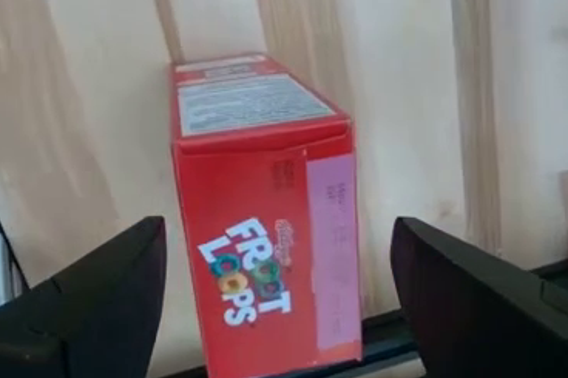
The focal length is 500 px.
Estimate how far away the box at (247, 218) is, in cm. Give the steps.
True size ≈ 4.0 cm
Endpoints: (186, 227), (356, 203)
Size in pixels = sqrt((356 - 186)^2 + (227 - 203)^2) = 172 px
Depth = focal length * true size / size in pixels = 500 * 4.0 / 172 = 11.6 cm
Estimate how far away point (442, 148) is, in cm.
26.0
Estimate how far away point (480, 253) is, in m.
0.085
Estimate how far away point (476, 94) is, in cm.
25.3
